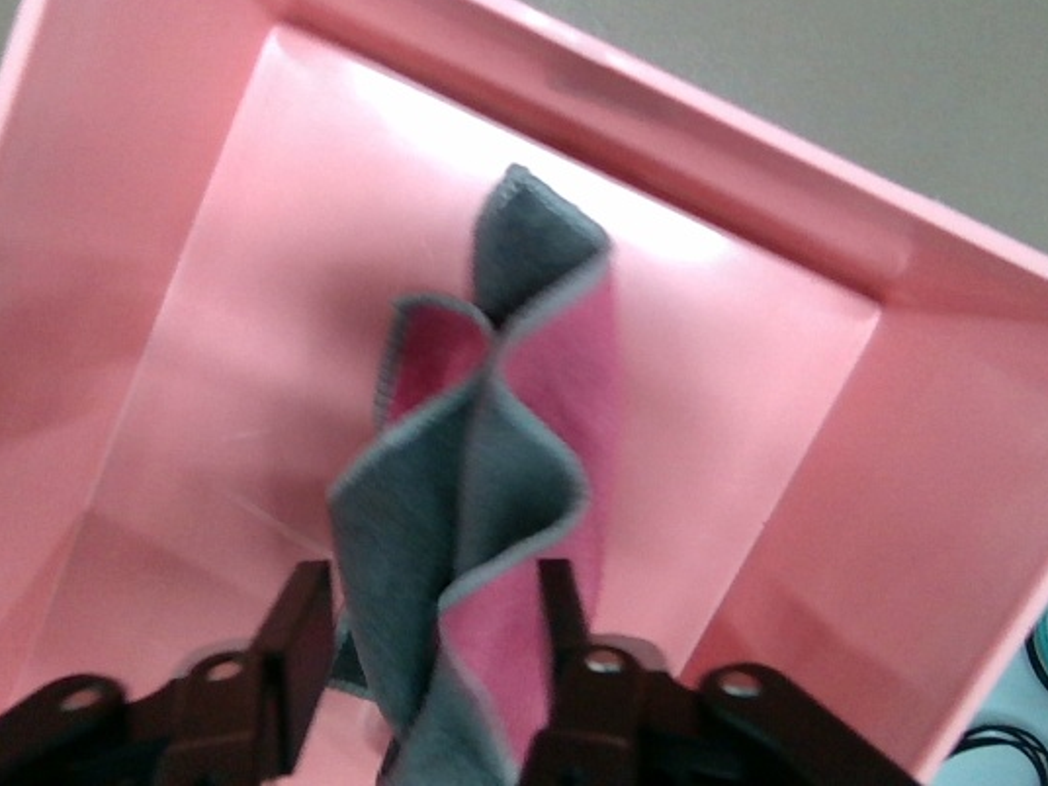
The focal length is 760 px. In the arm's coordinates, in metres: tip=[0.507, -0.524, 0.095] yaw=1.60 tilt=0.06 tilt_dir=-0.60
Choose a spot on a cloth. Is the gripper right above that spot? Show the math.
Cloth: pixel (464, 474)
Going straight down, the gripper lands at: (450, 511)
Error right in the image ~ 0.004 m
Error up in the image ~ 0.012 m
Image right, in the arm's axes = (cos(yaw), sin(yaw)) = (cos(1.60), sin(1.60)) = (-0.029, 1.000)
Image up, in the arm's axes = (-sin(yaw), cos(yaw)) = (-1.000, -0.029)
Move = error right * image right + error up * image up = 0.004 * (-0.029, 1.000) + 0.012 * (-1.000, -0.029) = (-0.012, 0.004) m
New position = tip + move = (0.507, -0.524) + (-0.012, 0.004) = (0.495, -0.520) m
Length of the move = sqrt((-0.012)**2 + 0.004**2) = 0.013 m
Lined up (within 0.02 m)? 0.013 < 0.02, so yes
